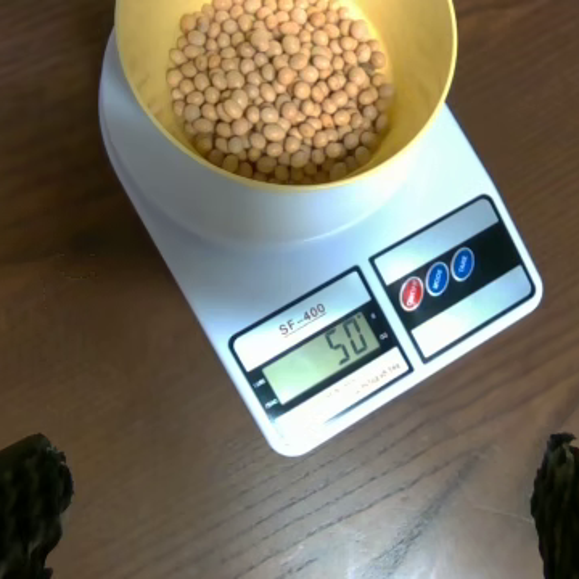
**How far must I push the gripper forward so the fingertips line up with the white scale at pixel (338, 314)? Tell me briefly.**
0.135 m from the fingertips.

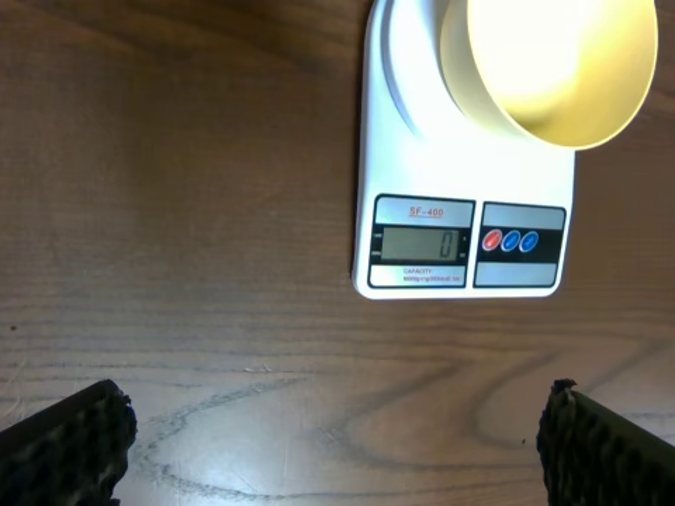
**How far must I push the gripper forward so the fingertips line up with the cup? Tell me briefly.**
0.223 m from the fingertips.

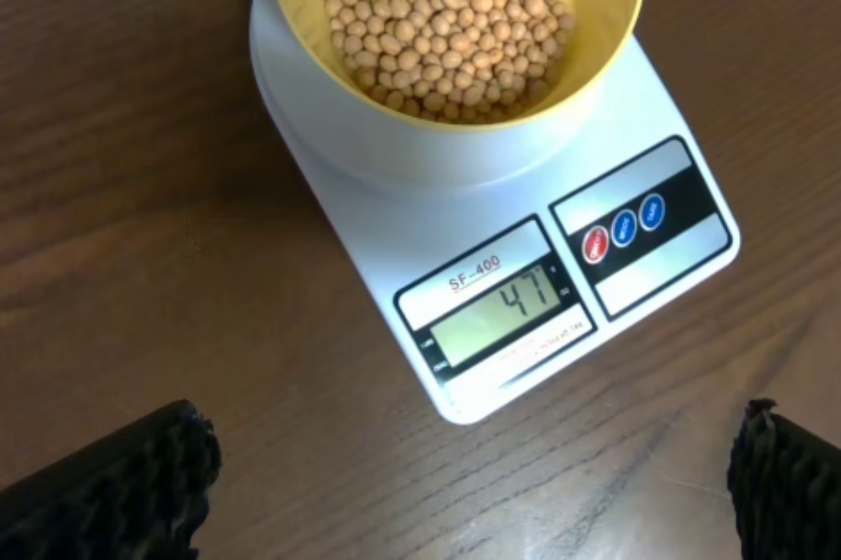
**How far must I push the gripper forward so the fingertips line up with the scale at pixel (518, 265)? Tell me briefly.**
0.136 m from the fingertips.

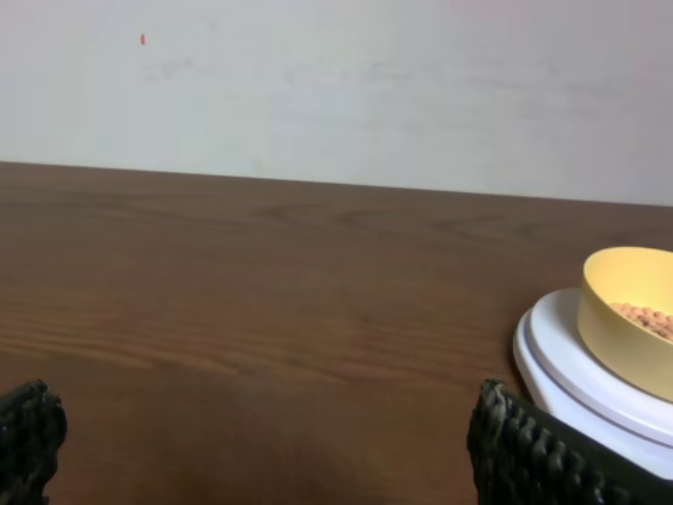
**How far must I push the gripper forward so the fingertips line up with the white scale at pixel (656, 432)? Tell me briefly.**
0.112 m from the fingertips.

